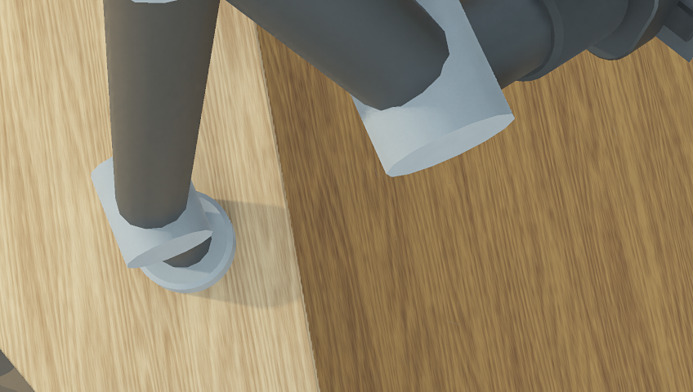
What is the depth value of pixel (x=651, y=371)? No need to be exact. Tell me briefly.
1.7 m, roughly.
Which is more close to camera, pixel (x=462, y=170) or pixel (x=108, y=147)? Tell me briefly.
Pixel (x=108, y=147) is in front.
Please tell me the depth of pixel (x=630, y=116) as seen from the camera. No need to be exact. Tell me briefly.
Depth: 1.7 m.
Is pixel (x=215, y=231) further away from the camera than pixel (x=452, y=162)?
Nope.
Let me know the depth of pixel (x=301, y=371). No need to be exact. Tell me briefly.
Around 1.0 m.
